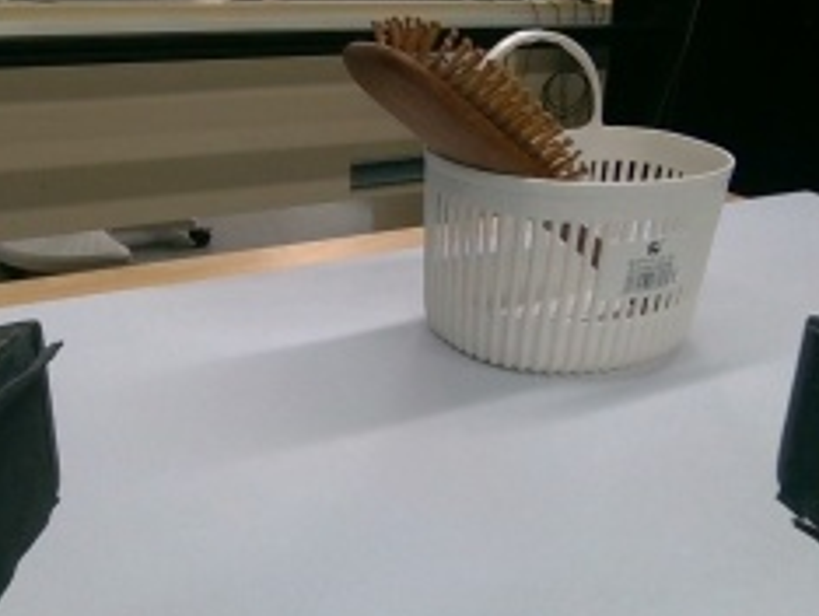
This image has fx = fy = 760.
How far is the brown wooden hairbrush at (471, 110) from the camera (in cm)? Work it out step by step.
Real size ≈ 10.1 cm
Edge pixels: (376, 29), (549, 177)
Size in pixels = sqrt((549 - 376)^2 + (177 - 29)^2) = 228 px
Depth = focal length * real size / size in pixels = 760 * 10.1 / 228 = 33.7 cm
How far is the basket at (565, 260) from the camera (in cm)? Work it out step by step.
Real size ≈ 14.3 cm
Edge pixels: (430, 173), (710, 250)
Size in pixels = sqrt((710 - 430)^2 + (250 - 173)^2) = 290 px
Depth = focal length * real size / size in pixels = 760 * 14.3 / 290 = 37.5 cm
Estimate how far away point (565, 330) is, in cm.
36.6
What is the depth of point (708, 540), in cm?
27.1
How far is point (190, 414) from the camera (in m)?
0.344
